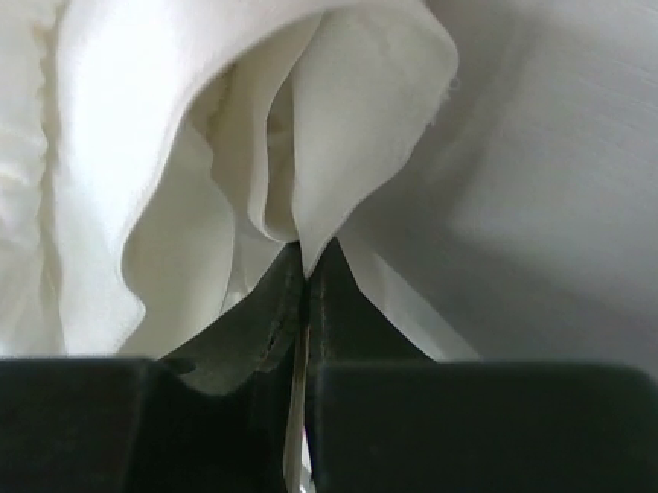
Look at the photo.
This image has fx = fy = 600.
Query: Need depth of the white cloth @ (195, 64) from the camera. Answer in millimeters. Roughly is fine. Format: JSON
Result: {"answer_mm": 93}
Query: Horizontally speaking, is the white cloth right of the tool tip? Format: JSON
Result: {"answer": false}
